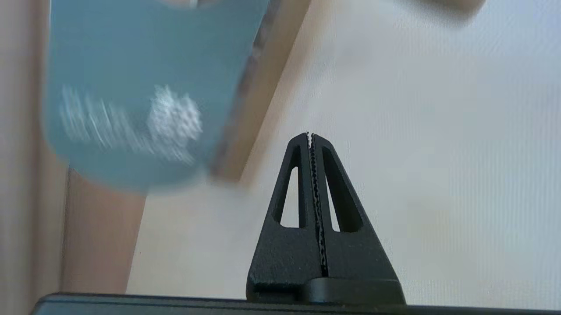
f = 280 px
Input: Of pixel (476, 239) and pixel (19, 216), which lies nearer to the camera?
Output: pixel (476, 239)
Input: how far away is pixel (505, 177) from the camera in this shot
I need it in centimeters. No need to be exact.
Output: approximately 14 cm
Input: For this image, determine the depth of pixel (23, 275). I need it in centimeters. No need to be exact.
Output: approximately 58 cm
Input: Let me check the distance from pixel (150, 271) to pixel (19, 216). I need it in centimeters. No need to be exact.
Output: approximately 38 cm
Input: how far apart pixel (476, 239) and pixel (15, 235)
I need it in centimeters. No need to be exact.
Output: approximately 72 cm
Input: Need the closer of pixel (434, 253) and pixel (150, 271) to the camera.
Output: pixel (434, 253)
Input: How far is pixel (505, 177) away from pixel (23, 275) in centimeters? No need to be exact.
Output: approximately 82 cm
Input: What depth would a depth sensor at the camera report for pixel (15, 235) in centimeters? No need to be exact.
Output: approximately 52 cm
